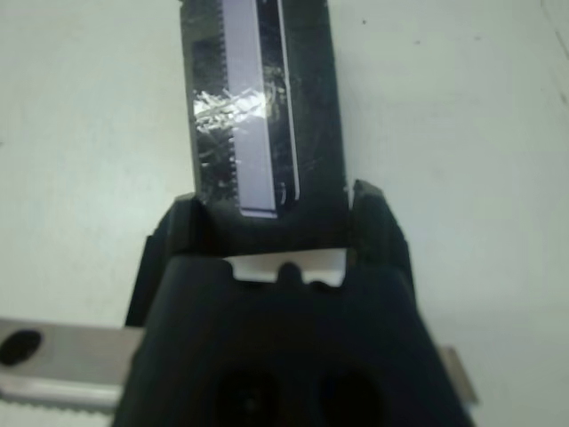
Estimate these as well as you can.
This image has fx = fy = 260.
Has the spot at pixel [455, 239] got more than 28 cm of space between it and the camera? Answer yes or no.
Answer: No.
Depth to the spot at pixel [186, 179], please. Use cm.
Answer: 12.4
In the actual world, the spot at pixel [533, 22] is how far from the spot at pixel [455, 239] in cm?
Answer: 14.5
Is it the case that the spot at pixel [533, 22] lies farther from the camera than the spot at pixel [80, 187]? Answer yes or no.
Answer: Yes.
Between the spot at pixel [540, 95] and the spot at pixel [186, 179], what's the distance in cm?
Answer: 18.9
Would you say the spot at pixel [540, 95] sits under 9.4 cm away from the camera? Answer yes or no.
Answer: No.
